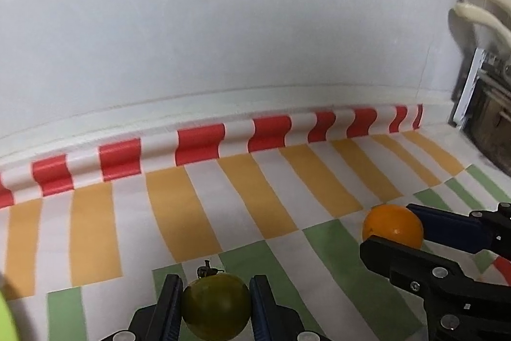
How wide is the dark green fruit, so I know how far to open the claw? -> 2.8 centimeters
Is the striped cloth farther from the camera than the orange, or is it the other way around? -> The striped cloth
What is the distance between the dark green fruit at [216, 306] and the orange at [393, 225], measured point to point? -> 9.9 centimeters
